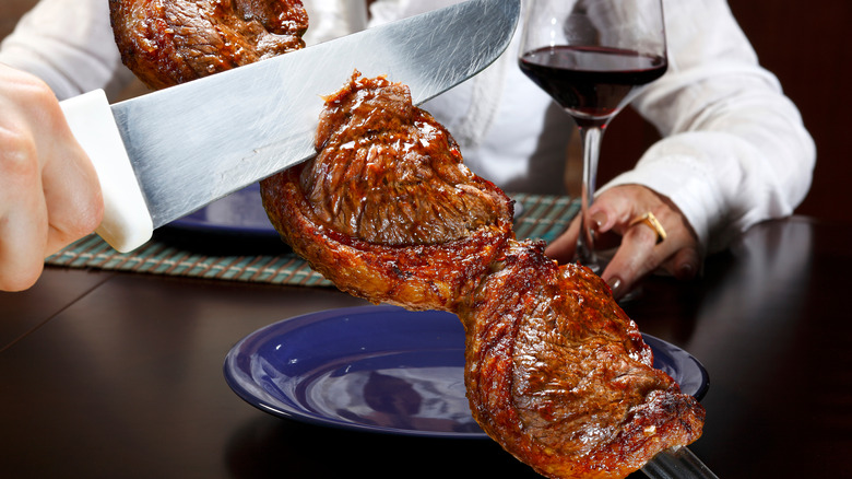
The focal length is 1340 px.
Can the hand, opened 4 centimetres, get around the roasted beef cut near (390, 203)? Write 1 for yes and 0 for no. 0
How far off is the blue ceramic plate near (381, 372) from whoever took this picture, in cm? Round it. Say it as you would aloud. seventy-four centimetres
At what distance from the camera does the roasted beef cut near (390, 203) appear, in cm? Round it. Say it as you would aloud. sixty-four centimetres
Estimate the physical length of the woven placemat near (277, 265) from the picture. Answer in cm. Round it. Say it as you would aloud. thirty-eight centimetres
I'd like the distance from the camera to the white knife handle. Answer in cm. Round it. Say it as you would aloud. fifty-seven centimetres
How long is the blue ceramic plate near (381, 372), in cm? Round it. Say it as you would aloud. twenty-six centimetres
